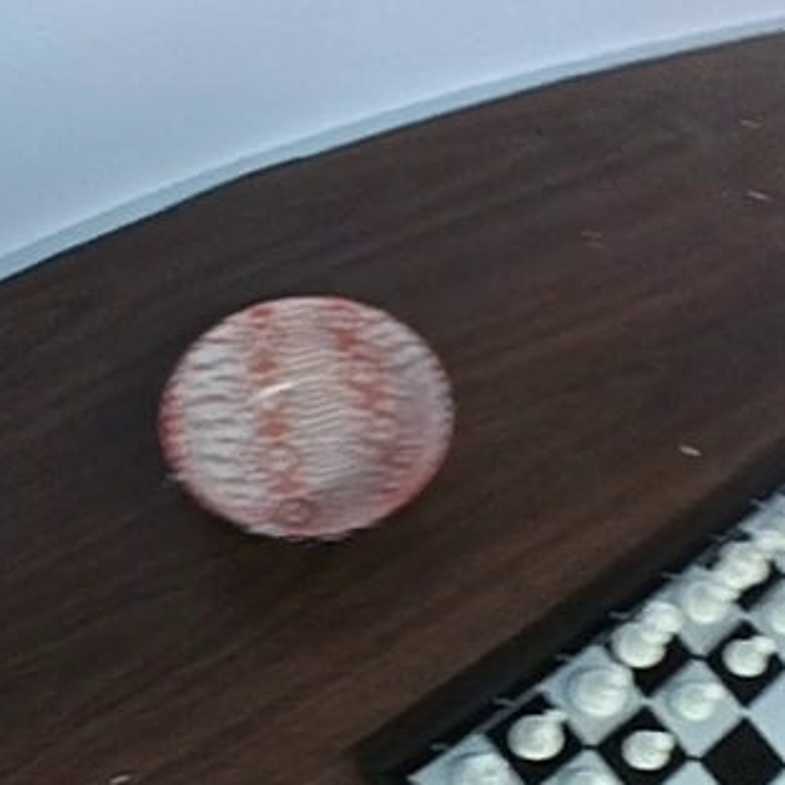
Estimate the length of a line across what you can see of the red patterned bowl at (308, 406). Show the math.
Actual span ≈ 12.0 cm
Opposite edges: (159, 417), (451, 417)
Apparent span = 451 - 159 = 292 px
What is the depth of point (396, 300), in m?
0.452
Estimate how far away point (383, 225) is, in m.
0.481
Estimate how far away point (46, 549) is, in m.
0.357
